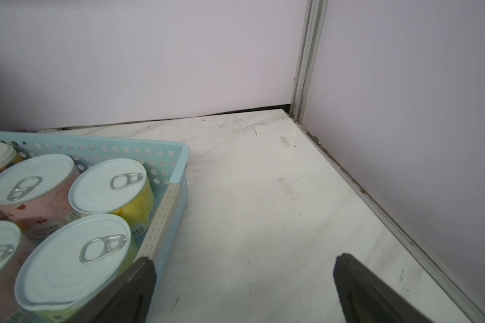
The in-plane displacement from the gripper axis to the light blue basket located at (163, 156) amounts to 0.106 m left and 0.025 m down.
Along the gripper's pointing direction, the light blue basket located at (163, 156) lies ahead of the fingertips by 0.162 m.
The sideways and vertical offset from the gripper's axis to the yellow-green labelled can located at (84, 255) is 0.134 m left and 0.055 m down.
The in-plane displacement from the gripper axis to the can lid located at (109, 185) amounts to 0.153 m left and 0.037 m down.
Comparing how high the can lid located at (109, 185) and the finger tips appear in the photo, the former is higher.
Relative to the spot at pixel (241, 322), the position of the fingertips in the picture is higher.
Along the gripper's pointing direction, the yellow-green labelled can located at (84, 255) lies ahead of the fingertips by 0.047 m.
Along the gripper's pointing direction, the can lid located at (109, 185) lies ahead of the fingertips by 0.118 m.
